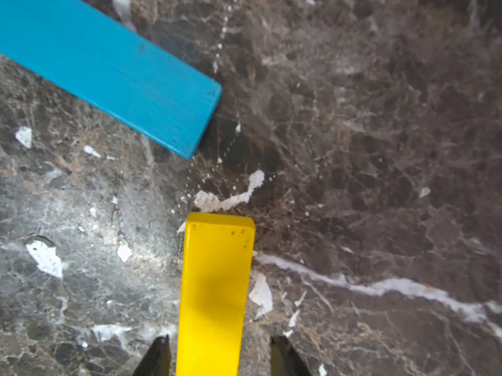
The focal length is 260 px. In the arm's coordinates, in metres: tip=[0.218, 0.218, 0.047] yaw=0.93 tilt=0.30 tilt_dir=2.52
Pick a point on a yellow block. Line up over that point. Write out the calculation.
Yellow block: pixel (215, 292)
Going straight down, the gripper lands at: (220, 326)
Error right in the picture: about -0.002 m
Error up in the picture: about 0.015 m
Picture right, in the arm's axes = (cos(yaw), sin(yaw)) = (cos(0.93), sin(0.93)) = (0.598, 0.802)
Picture up, in the arm's axes = (-sin(yaw), cos(yaw)) = (-0.802, 0.598)
Move = error right * picture right + error up * picture up = -0.002 * (0.598, 0.802) + 0.015 * (-0.802, 0.598) = (-0.013, 0.007) m
Goal = tip + move = (0.218, 0.218) + (-0.013, 0.007) = (0.205, 0.225) m
Length of the move = sqrt((-0.013)^2 + 0.007^2) = 0.015 m
Lined up before moving (within 0.02 m)? 0.015 < 0.02, so yes
